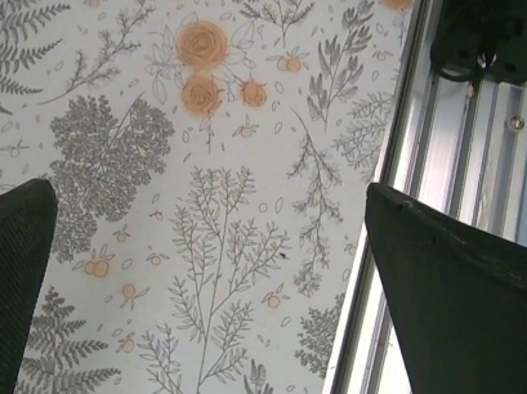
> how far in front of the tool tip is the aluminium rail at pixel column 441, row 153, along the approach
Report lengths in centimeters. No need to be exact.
14 centimeters
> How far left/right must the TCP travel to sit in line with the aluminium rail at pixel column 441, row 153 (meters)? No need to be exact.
Right 0.17 meters
